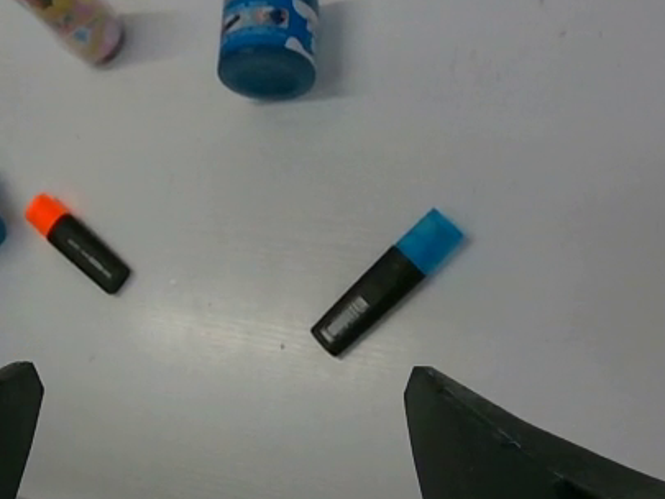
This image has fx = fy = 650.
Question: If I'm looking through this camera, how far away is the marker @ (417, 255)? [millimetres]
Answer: 374 millimetres

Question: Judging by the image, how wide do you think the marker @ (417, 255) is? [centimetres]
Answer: 2.5 centimetres

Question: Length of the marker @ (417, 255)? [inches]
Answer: 4.0 inches

